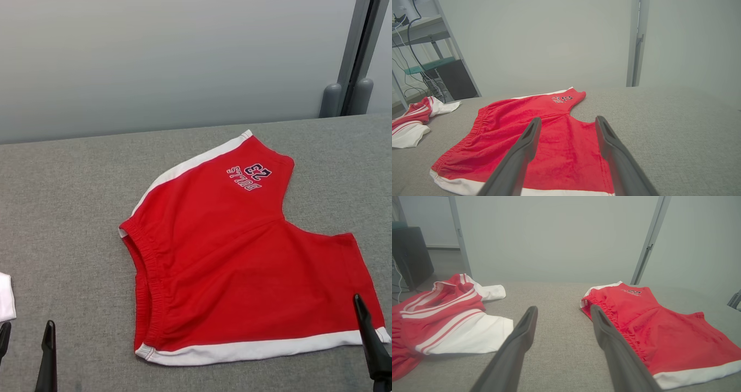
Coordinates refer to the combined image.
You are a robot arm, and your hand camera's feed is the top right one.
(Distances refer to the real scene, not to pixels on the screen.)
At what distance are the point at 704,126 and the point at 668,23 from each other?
53.7cm

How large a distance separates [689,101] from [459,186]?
20.27 inches

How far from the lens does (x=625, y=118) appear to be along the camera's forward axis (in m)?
0.292

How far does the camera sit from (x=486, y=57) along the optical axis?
778mm

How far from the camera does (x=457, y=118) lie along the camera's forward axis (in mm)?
401

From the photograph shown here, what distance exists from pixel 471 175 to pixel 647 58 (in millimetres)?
789

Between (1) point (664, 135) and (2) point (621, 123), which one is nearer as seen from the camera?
(1) point (664, 135)

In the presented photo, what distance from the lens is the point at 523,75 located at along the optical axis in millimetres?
803

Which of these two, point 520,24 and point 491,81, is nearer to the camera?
point 520,24

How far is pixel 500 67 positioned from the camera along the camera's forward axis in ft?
2.612

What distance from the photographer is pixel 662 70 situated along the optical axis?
665 millimetres

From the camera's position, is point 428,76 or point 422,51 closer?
point 428,76

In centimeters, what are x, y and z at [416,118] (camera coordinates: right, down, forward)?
(-43.7, 2.6, 37.5)

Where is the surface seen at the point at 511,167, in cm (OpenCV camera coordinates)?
(-2.7, 2.8, 6.6)

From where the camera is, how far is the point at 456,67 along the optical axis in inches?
58.56

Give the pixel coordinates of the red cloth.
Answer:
(545,131)

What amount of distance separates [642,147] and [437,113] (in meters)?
0.599

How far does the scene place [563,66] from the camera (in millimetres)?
737
